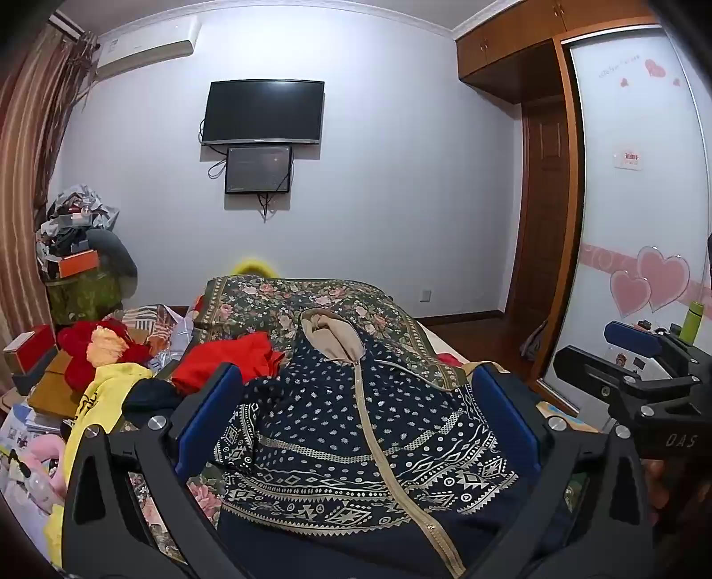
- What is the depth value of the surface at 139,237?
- About 53 inches.
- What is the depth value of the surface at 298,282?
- About 43 inches.
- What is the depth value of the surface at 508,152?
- About 77 inches.
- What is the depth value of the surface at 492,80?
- About 58 inches.
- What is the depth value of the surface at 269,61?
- About 50 inches.
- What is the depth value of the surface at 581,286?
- About 39 inches.
